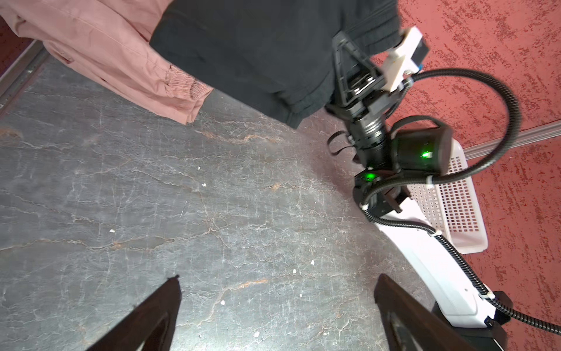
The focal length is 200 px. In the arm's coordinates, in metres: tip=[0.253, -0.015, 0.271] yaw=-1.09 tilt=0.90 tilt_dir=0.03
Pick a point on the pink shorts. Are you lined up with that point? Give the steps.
Pink shorts: pixel (106, 39)
Going straight down, the gripper lands at: (194, 258)
Error right in the image ≈ -0.159 m
Error up in the image ≈ 0.277 m
Image right, in the arm's axes = (cos(yaw), sin(yaw)) = (cos(-1.09), sin(-1.09)) = (0.462, -0.887)
Image up, in the arm's axes = (-sin(yaw), cos(yaw)) = (0.887, 0.462)
Move = error right · image right + error up · image up = -0.159 · (0.462, -0.887) + 0.277 · (0.887, 0.462) = (0.172, 0.269) m
Goal = tip + move = (0.253, -0.015) + (0.172, 0.269) = (0.425, 0.254) m
Distance to move = √(0.172² + 0.269²) = 0.319 m
Lined up (within 0.02 m)? 0.319 ≥ 0.02, so no
